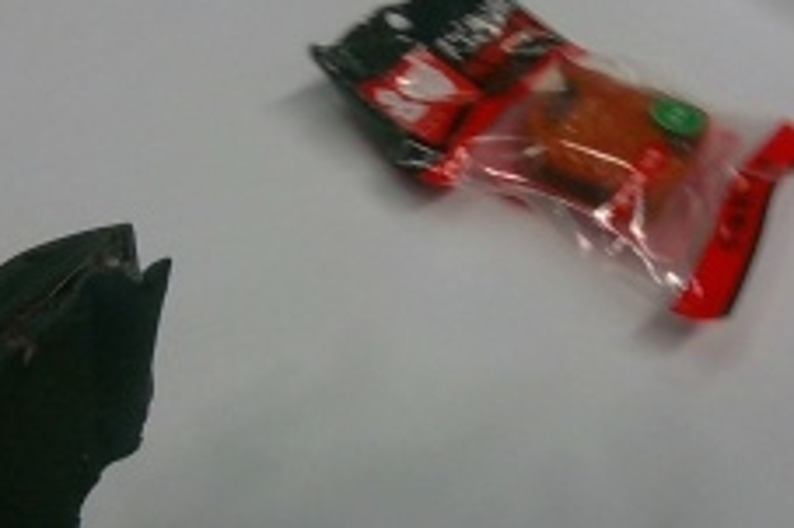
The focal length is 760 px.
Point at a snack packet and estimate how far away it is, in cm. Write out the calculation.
Location: (512, 117)
Opposite edges: (357, 25), (762, 231)
Size in pixels = sqrt((762 - 357)^2 + (231 - 25)^2) = 454 px
Physical size ≈ 15.1 cm
Distance = focal length * physical size / size in pixels = 760 * 15.1 / 454 = 25.3 cm
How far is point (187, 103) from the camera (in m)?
0.269
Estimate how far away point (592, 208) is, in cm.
23.1
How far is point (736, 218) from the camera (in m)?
0.226
